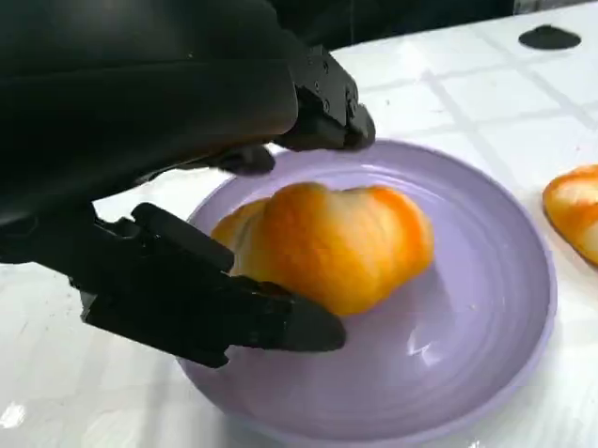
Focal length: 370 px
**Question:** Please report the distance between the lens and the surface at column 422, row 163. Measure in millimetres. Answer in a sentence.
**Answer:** Along the camera's viewing axis, the surface at column 422, row 163 is 239 mm out.

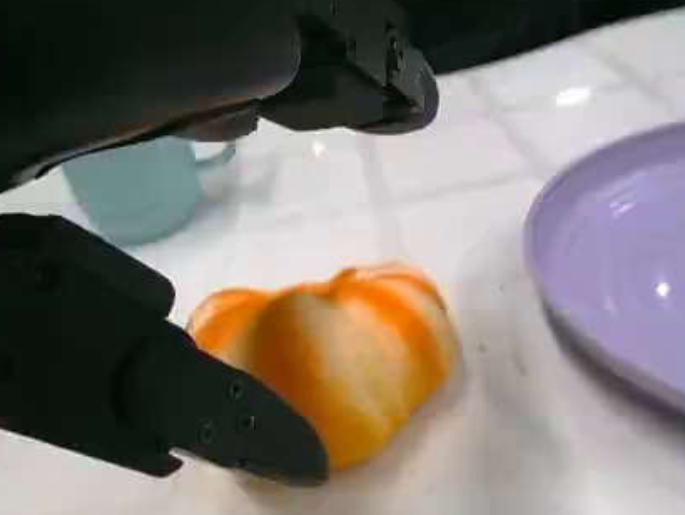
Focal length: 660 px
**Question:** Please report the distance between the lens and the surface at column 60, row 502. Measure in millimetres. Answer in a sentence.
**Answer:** Along the camera's viewing axis, the surface at column 60, row 502 is 231 mm out.

